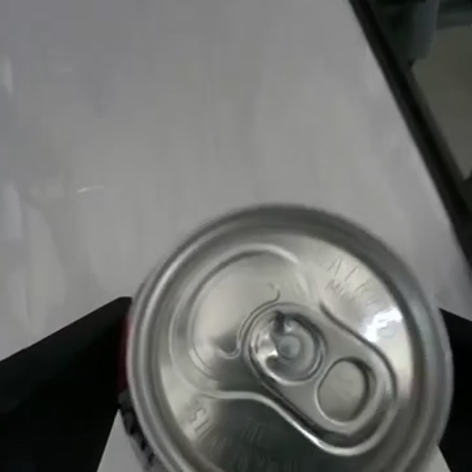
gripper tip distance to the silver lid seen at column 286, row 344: 3.7 centimeters.
